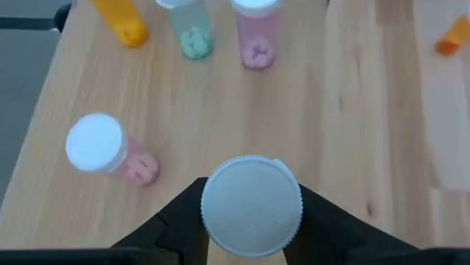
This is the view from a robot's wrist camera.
Would moving the white cap at x=251, y=199 a bit to the right, as the camera sees it, bring it sideways closer to the pink bottle at x=103, y=150?
No.
After rotating the image 180 degrees, does the pink bottle at x=103, y=150 appear to the left of the white cap at x=251, y=199?
No.
